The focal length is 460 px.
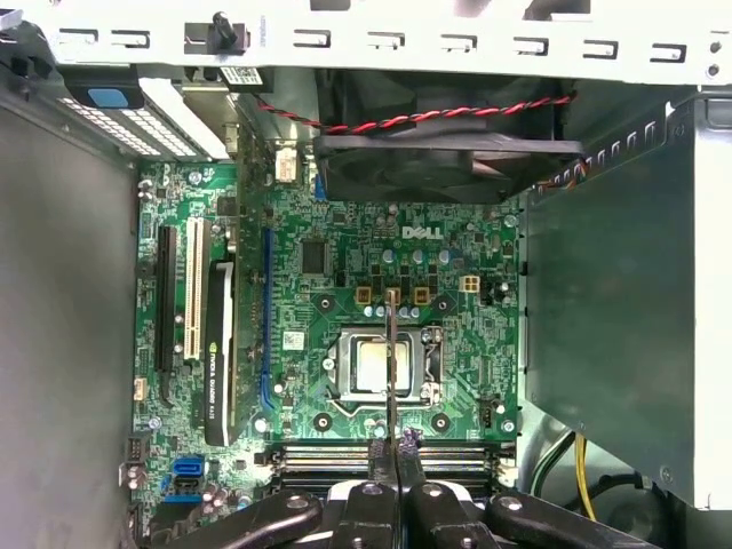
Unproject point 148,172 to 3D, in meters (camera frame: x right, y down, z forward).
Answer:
(-0.139, -0.070, 0.289)

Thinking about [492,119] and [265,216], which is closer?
[492,119]

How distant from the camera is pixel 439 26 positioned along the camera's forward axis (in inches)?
5.31

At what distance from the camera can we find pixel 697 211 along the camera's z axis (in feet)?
0.50

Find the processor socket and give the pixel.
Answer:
(383,366)

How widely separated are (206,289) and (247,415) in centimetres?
8.1

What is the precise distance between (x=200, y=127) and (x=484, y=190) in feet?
0.48

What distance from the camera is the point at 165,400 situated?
0.927 ft

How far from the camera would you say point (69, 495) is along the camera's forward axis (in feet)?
0.74

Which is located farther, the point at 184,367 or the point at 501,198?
the point at 184,367

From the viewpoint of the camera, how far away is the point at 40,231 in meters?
0.20

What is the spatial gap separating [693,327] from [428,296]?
0.15 metres

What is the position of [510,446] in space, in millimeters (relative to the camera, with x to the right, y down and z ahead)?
(94, 107, 290)

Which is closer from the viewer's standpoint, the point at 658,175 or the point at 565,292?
the point at 658,175

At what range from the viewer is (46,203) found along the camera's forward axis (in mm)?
209

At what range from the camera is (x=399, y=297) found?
0.932 feet

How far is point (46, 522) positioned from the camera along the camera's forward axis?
0.690 ft

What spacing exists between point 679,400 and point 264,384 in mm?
208

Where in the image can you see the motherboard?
[458,253]
